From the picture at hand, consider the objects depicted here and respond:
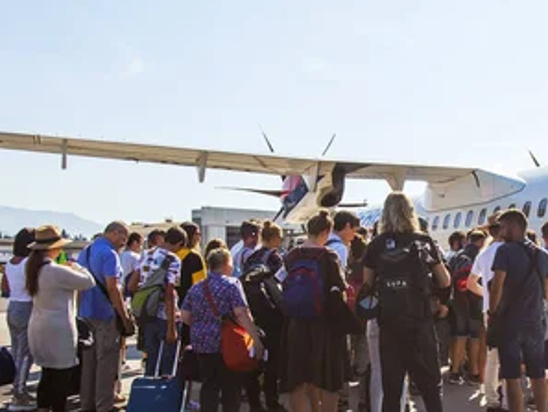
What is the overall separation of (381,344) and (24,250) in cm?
443

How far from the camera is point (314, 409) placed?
6.93 metres

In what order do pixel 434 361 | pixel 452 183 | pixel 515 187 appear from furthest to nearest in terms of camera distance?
pixel 452 183 > pixel 515 187 > pixel 434 361

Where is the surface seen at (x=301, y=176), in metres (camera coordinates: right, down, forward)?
(0.81, -0.82, 20.68)

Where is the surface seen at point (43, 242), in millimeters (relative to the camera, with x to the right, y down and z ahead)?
(-1964, 328, 6550)

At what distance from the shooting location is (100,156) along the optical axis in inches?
773

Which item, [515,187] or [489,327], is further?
[515,187]

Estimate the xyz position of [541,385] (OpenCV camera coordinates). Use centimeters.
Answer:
(232, 156, 605)

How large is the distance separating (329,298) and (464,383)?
3825 mm

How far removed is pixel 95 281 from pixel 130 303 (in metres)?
1.84

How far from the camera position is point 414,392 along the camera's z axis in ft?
27.6

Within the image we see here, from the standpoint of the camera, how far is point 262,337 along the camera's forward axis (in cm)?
686

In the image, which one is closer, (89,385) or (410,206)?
(410,206)

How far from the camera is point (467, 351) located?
909cm

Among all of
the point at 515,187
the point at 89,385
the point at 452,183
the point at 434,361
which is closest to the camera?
the point at 434,361

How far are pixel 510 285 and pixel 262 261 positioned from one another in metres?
2.50

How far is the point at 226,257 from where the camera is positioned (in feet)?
21.0

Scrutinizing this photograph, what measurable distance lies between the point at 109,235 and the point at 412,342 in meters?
3.40

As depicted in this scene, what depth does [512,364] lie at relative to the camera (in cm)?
588

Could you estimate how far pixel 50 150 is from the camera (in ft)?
60.6

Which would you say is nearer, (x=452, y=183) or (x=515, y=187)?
(x=515, y=187)

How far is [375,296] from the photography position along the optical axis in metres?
5.81

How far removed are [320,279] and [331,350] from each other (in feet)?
1.91
